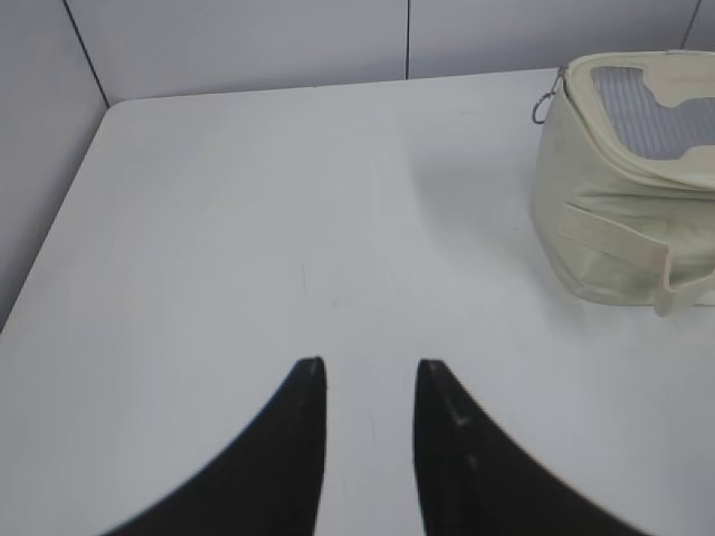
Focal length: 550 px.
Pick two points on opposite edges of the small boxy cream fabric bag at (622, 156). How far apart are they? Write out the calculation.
Actual span ≈ 20.0 cm
Endpoints: (622, 53), (622, 305)
Apparent span = 305 − 53 = 252 px
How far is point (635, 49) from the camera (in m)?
0.740
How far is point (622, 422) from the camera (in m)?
0.378
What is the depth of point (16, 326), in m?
0.464
